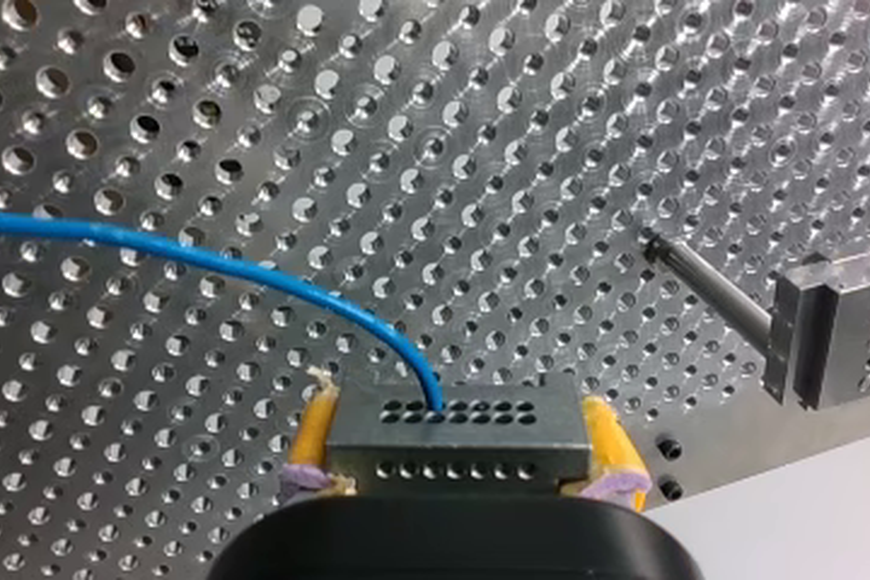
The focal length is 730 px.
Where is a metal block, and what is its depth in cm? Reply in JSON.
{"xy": [854, 300], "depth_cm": 18.8}
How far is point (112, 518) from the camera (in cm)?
30.9
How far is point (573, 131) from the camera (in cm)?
27.1
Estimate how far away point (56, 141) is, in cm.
23.0
